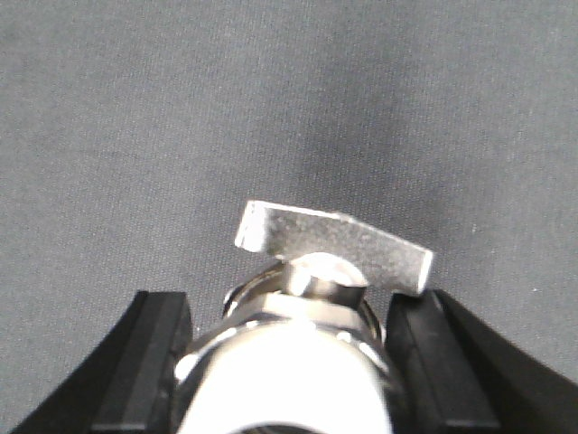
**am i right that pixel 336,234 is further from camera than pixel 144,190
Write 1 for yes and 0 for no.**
0

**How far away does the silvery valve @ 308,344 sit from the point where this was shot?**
approx. 8.2 centimeters

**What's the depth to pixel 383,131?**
approx. 28.9 centimeters

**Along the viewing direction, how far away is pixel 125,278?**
approx. 28.7 centimeters

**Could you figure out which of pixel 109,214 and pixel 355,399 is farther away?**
pixel 109,214

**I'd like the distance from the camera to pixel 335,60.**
approx. 29.7 centimeters

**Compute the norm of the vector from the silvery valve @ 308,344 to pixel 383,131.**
approx. 22.6 centimeters

